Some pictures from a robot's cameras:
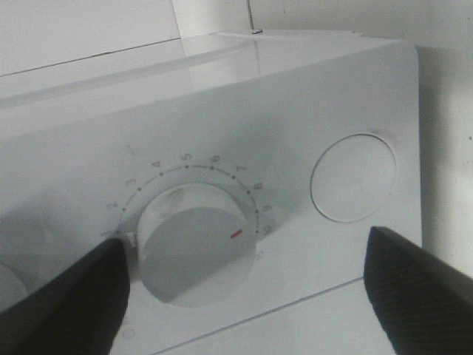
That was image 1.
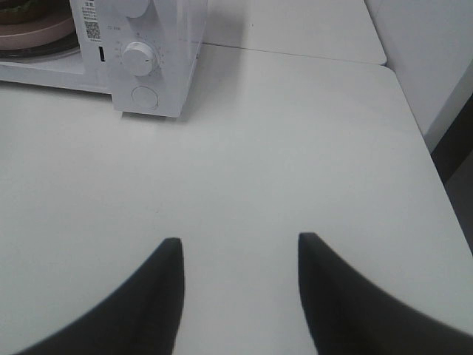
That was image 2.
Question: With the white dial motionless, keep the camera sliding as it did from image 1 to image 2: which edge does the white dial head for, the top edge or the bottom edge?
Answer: The top edge

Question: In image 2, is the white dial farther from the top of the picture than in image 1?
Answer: No

